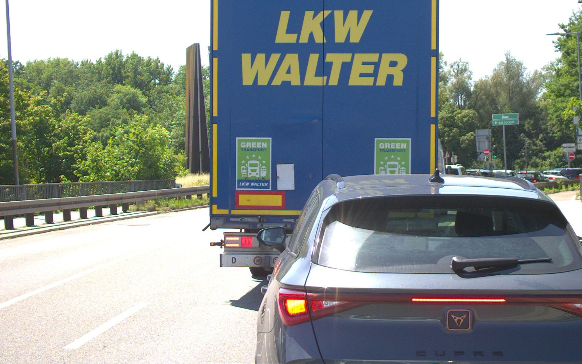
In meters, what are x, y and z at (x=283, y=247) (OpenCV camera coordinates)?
(-0.03, 0.46, 7.07)

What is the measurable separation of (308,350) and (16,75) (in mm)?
33238

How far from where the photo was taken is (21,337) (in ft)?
30.5

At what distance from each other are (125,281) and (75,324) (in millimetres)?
3837

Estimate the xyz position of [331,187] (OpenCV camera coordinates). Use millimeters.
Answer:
(243, 52, 5967)

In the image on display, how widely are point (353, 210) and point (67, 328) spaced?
5.71m

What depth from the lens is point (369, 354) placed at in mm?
4206

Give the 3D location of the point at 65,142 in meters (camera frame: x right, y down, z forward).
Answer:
(-9.75, -1.56, 45.33)

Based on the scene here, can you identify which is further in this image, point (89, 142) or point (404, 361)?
point (89, 142)

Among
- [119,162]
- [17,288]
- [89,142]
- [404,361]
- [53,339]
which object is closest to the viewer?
[404,361]

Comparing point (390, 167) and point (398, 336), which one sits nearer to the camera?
point (398, 336)

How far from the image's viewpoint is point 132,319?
1033cm

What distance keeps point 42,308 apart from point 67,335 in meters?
1.86

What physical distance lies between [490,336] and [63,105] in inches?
1781

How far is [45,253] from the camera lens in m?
18.3

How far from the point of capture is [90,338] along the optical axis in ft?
29.9

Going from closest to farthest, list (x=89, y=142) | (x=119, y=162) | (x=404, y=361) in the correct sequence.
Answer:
1. (x=404, y=361)
2. (x=119, y=162)
3. (x=89, y=142)

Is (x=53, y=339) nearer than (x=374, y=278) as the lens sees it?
No

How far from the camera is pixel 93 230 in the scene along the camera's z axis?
82.9 feet

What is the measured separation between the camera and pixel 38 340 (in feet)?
29.7

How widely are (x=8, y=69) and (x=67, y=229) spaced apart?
467 inches

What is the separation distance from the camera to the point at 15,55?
118ft

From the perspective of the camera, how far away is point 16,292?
1264cm
